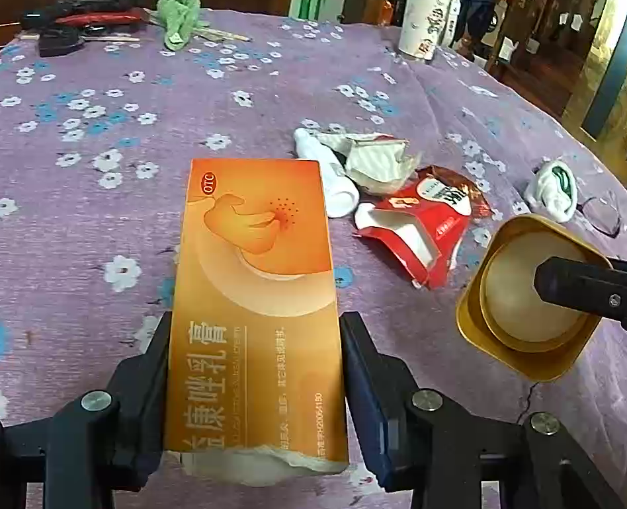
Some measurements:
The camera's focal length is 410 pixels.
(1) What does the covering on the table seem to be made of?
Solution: It seems to be made of woven fabric.
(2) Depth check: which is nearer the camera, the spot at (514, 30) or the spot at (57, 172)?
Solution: the spot at (57, 172)
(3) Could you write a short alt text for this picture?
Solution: A black gripper holds a small printed carton above a flowered cloth with assorted items scattered on it.
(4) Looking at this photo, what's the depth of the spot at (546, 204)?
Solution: 14 inches
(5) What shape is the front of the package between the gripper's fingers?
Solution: A tall rectangle
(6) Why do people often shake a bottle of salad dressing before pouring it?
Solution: Shaking mixes the oil and vinegar, which separate when left standing.
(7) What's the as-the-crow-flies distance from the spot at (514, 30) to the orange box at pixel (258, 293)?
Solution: 147 inches
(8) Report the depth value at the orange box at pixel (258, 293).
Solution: 4 inches
